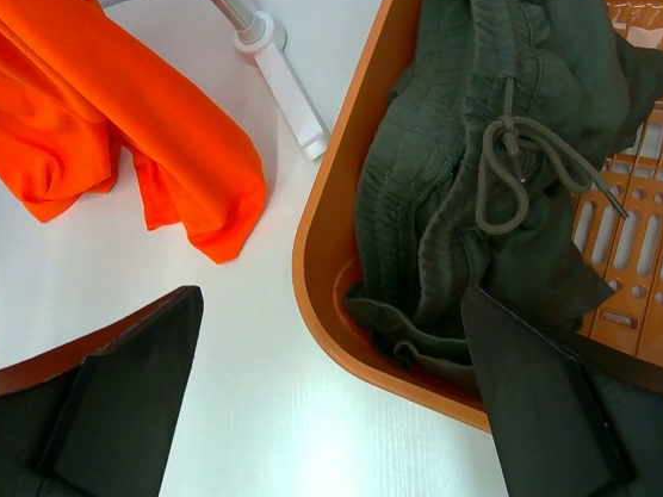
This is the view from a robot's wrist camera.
<question>Under 0.3 meters from my fingertips to the orange basket near x=320, y=243?
(A) Yes
(B) No</question>
<answer>(A)</answer>
